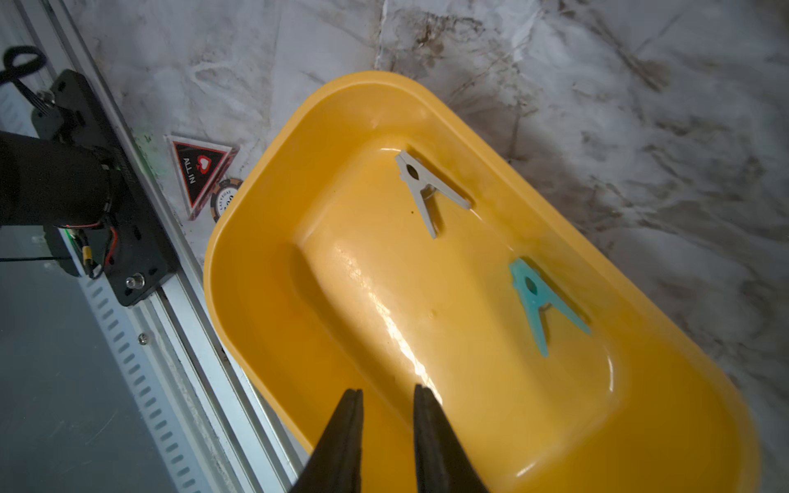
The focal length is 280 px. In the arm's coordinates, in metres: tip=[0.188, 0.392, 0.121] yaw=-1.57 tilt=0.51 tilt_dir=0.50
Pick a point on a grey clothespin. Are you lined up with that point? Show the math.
Grey clothespin: at (422, 188)
Spot straight below the gripper: (427, 321)
Error right in the image: about -0.003 m
Error up in the image: about 0.084 m
Image right, in the arm's axes = (cos(yaw), sin(yaw)) = (cos(-1.57), sin(-1.57)) = (0.001, -1.000)
Image up, in the arm's axes = (-sin(yaw), cos(yaw)) = (1.000, 0.001)
Move = error right * image right + error up * image up = -0.003 * (0.001, -1.000) + 0.084 * (1.000, 0.001) = (0.084, 0.003) m
Goal = tip + move = (0.188, 0.392) + (0.084, 0.003) = (0.272, 0.395) m
Length of the move = sqrt(0.084^2 + 0.003^2) = 0.084 m
Lined up (within 0.02 m)? 0.084 >= 0.02, so no
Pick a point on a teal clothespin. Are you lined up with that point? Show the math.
Teal clothespin: at (543, 303)
Spot straight below the gripper: (427, 321)
Error right in the image: about 0.071 m
Error up in the image: about 0.017 m
Image right, in the arm's axes = (cos(yaw), sin(yaw)) = (cos(-1.57), sin(-1.57)) = (0.001, -1.000)
Image up, in the arm's axes = (-sin(yaw), cos(yaw)) = (1.000, 0.001)
Move = error right * image right + error up * image up = 0.071 * (0.001, -1.000) + 0.017 * (1.000, 0.001) = (0.017, -0.071) m
Goal = tip + move = (0.188, 0.392) + (0.017, -0.071) = (0.205, 0.321) m
Length of the move = sqrt(0.017^2 + (-0.071)^2) = 0.073 m
Lined up (within 0.02 m)? 0.073 >= 0.02, so no
